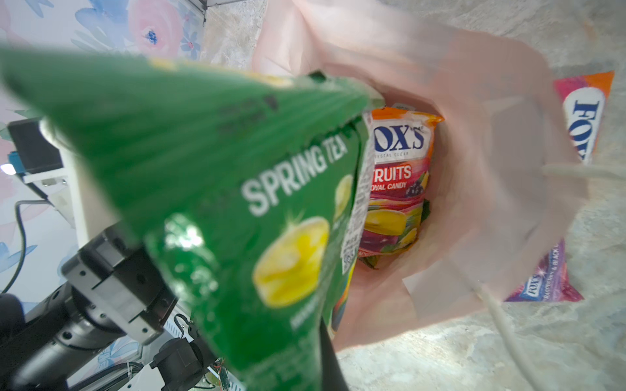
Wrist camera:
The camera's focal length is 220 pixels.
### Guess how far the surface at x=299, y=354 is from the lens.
5.9 cm

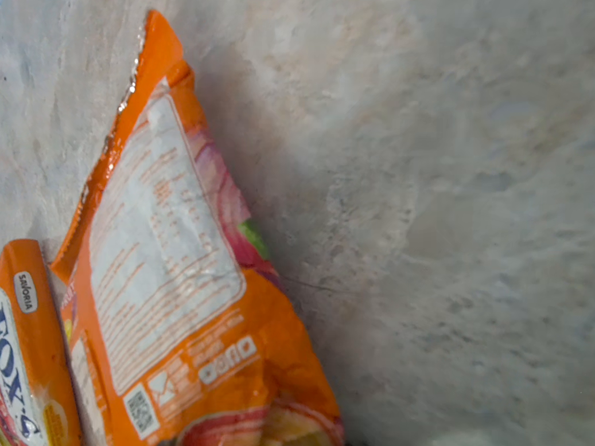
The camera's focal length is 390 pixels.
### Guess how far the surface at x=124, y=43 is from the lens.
15.7 cm

